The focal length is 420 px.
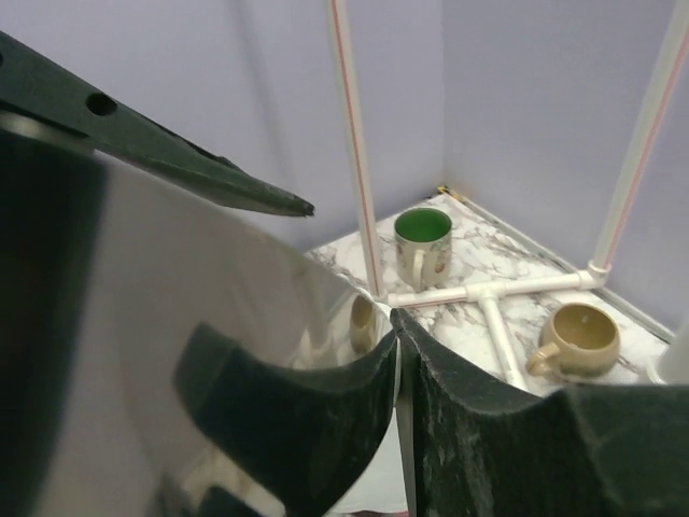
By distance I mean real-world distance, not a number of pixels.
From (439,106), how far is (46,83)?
0.890m

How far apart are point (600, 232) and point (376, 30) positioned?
530 mm

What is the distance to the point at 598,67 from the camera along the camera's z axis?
0.583 meters

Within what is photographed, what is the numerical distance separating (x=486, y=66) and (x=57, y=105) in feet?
2.578

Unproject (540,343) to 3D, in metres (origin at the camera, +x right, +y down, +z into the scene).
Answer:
(0.274, 0.116, 0.596)

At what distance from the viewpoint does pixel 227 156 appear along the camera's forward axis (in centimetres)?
76.5

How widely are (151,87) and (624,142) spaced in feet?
2.324

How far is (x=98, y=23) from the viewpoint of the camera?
577mm

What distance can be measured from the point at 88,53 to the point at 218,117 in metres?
0.200

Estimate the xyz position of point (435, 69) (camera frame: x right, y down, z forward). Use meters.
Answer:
(0.182, -0.399, 0.872)

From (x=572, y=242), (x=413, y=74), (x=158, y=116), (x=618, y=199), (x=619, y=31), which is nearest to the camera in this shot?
(x=619, y=31)

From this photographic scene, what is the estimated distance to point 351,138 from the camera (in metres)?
0.530

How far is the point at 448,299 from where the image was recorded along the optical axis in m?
0.738

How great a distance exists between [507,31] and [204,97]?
51.5cm

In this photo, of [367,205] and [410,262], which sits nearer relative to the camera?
[367,205]

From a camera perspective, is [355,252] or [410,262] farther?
[355,252]

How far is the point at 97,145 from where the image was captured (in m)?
0.143

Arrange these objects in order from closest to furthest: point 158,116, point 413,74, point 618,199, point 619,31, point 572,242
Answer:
point 619,31, point 618,199, point 158,116, point 572,242, point 413,74

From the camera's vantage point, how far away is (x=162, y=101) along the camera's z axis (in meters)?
0.666

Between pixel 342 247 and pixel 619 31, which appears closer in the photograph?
pixel 619 31

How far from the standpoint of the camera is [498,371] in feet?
2.092

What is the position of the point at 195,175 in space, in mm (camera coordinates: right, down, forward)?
(-53, -30, 146)

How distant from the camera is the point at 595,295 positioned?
72.1 centimetres
